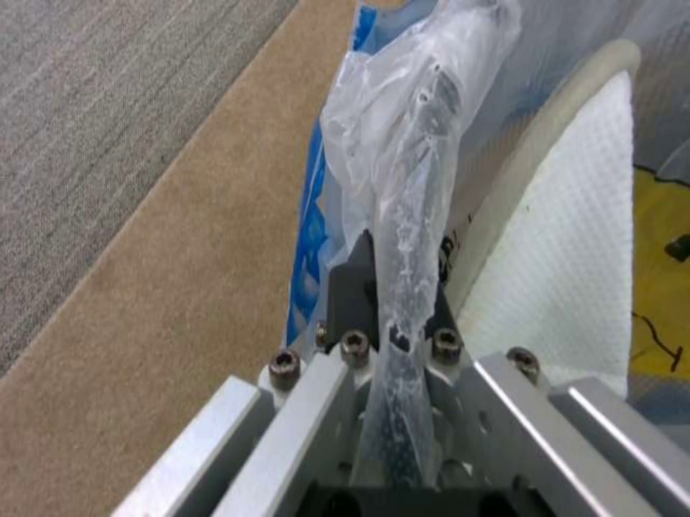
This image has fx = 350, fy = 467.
(1) Compute the depth of the spot at pixel <134, 365> in camera coordinates. A rough figure will do.
Solution: 385 millimeters.
(2) Is it the case that the spot at pixel <286, 73> lies farther from the camera than the spot at pixel <107, 167>? Write 1 for yes and 0 for no.
Solution: 1
(3) State how much farther from the camera the spot at pixel <225, 100> is than the spot at pixel <236, 360>. A rough figure will do.
Solution: 139 millimeters.
(4) depth from camera for the spot at pixel <311, 69>
A rough figure will do.
Solution: 575 millimeters.
(5) need distance the spot at pixel <236, 360> to the spot at pixel <107, 167>
A rough figure will do.
Solution: 290 millimeters.
(6) Say the depth of the spot at pixel <152, 59>. A rough figure will do.
Solution: 560 millimeters.
